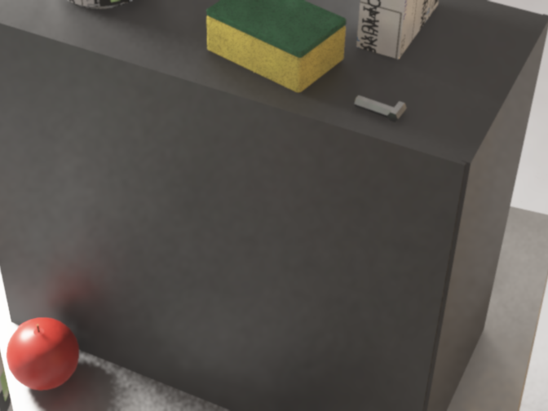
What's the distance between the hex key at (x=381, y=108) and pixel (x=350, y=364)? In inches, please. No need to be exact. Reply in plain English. Around 11 in.
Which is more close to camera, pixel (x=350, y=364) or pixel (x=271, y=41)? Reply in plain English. Pixel (x=271, y=41).
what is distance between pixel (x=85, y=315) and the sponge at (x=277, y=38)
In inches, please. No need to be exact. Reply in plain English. Looks like 17 in.
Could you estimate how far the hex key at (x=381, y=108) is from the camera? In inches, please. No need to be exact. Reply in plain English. It's roughly 35 in from the lens.
